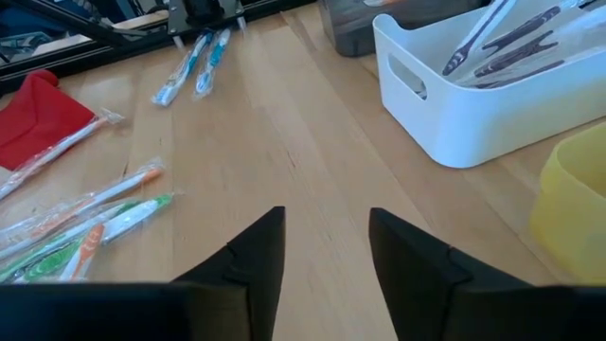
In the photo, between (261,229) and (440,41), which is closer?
(261,229)

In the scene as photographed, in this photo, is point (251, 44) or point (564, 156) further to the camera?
point (251, 44)

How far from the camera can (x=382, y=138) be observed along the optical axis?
0.931ft

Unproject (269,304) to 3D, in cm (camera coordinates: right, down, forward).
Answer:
(-0.8, 3.4, 7.8)

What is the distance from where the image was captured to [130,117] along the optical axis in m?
0.38

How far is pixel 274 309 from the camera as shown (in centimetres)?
8.8

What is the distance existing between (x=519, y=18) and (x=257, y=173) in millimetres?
298

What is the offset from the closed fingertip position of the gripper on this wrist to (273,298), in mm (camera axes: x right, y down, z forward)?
(-18, 17, -25)

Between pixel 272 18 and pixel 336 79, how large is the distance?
22.7 centimetres

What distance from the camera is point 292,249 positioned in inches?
8.83

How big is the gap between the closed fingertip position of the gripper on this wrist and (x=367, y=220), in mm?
129

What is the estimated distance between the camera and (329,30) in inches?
16.05

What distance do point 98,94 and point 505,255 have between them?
0.51 m

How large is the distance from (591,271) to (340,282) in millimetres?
138

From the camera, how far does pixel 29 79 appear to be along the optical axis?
1.342ft

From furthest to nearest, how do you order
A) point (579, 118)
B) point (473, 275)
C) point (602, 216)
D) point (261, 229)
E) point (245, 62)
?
point (245, 62)
point (579, 118)
point (602, 216)
point (261, 229)
point (473, 275)

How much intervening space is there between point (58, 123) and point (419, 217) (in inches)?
17.05

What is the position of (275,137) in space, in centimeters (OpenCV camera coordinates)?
(-2.6, -3.2, 30.9)

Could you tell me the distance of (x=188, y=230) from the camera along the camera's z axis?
0.25 metres

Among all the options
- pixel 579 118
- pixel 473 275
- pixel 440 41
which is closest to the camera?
pixel 473 275

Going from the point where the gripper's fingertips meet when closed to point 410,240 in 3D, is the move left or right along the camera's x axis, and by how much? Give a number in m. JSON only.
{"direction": "right", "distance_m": 0.018}

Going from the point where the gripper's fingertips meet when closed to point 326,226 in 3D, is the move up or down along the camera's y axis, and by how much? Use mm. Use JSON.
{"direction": "down", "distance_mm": 25}

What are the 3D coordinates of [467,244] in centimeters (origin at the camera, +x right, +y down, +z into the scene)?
(11.1, 5.1, 20.5)

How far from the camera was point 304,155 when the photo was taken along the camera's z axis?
28.6cm

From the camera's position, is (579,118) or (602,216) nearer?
(602,216)

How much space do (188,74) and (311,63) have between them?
0.17m

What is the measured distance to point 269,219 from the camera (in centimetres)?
9.2
